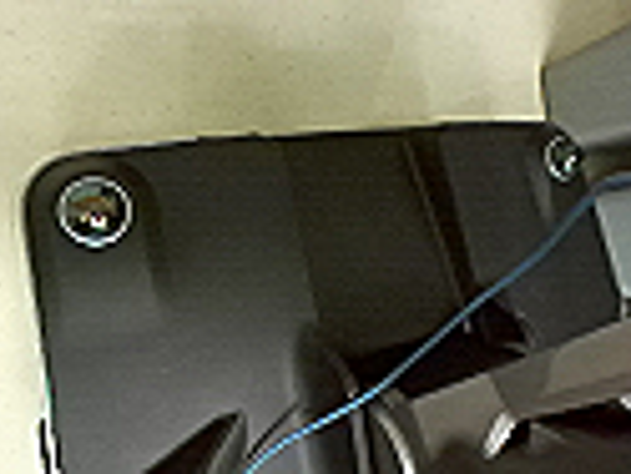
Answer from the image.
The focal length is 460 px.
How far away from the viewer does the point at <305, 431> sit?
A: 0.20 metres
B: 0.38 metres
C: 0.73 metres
B: 0.38 metres
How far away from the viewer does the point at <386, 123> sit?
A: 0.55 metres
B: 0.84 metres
B: 0.84 metres
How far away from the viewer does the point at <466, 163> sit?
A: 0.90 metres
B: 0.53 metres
B: 0.53 metres
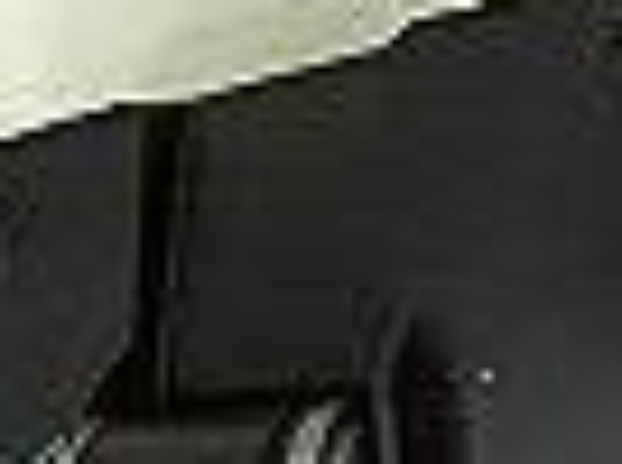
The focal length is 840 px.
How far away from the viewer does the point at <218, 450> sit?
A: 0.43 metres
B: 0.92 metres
A: 0.43 metres
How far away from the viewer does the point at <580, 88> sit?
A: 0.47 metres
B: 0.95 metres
A: 0.47 metres
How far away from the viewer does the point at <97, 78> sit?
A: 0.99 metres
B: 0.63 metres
A: 0.99 metres
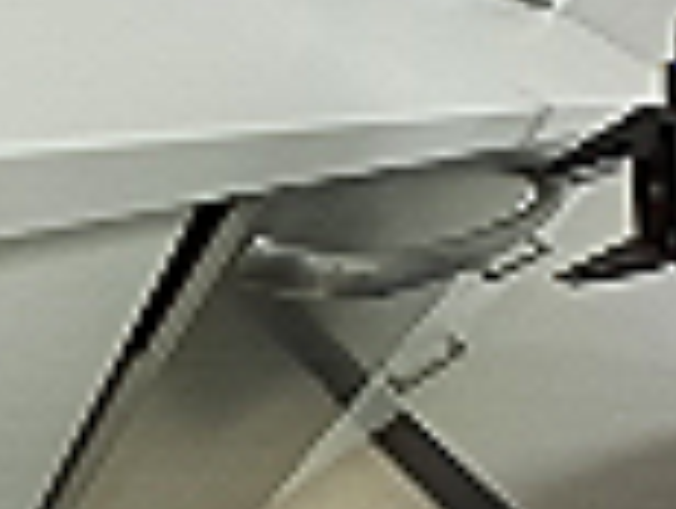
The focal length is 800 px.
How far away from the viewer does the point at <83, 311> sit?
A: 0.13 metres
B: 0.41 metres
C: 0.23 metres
B: 0.41 metres
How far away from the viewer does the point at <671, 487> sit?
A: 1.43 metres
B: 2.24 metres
A: 1.43 metres
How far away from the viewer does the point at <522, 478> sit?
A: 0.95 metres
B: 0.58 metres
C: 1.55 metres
C: 1.55 metres
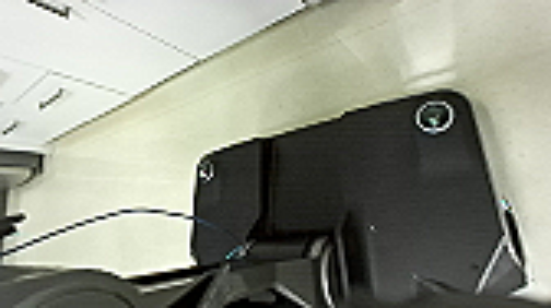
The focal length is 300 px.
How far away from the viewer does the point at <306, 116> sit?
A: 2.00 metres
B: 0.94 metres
B: 0.94 metres
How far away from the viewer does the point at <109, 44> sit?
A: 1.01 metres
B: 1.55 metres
A: 1.01 metres
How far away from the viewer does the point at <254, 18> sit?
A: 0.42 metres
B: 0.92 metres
B: 0.92 metres
